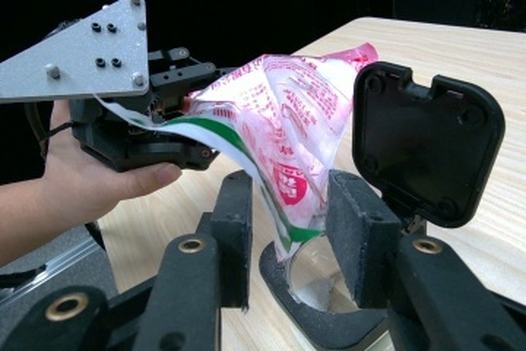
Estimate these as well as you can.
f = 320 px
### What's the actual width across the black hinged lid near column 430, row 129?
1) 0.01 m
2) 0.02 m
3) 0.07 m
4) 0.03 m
3)

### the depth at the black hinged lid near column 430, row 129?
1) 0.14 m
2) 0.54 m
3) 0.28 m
1)

